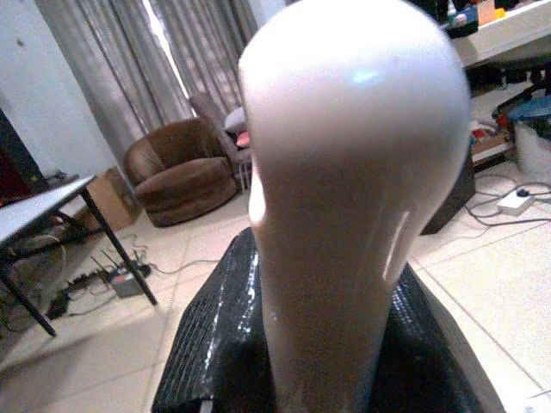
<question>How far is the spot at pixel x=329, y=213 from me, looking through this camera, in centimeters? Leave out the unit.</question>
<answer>4.8</answer>
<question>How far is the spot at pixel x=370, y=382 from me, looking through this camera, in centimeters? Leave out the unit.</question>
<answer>6.1</answer>
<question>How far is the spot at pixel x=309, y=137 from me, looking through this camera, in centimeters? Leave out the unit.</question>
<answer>4.5</answer>
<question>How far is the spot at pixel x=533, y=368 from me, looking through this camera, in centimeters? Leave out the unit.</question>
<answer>79.4</answer>
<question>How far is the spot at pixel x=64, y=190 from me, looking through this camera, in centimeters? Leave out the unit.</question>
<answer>123.1</answer>
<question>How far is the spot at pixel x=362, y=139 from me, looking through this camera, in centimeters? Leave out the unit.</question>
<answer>4.4</answer>
